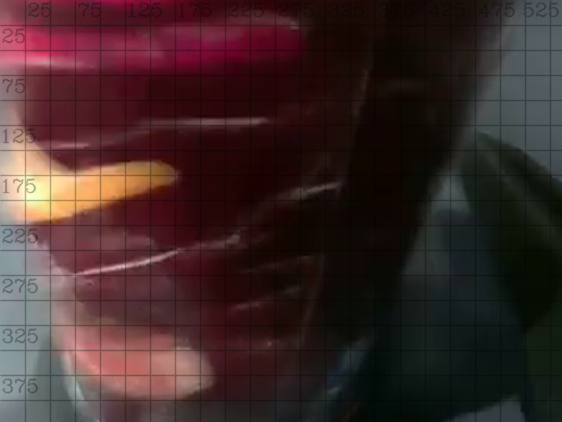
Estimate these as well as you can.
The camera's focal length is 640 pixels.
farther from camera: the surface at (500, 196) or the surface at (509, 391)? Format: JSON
{"value": "surface at (509, 391)"}
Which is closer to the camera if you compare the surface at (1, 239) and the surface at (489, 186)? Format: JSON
{"value": "surface at (489, 186)"}
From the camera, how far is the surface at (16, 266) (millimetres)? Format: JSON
{"value_mm": 158}
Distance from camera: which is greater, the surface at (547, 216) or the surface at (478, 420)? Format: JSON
{"value": "surface at (478, 420)"}
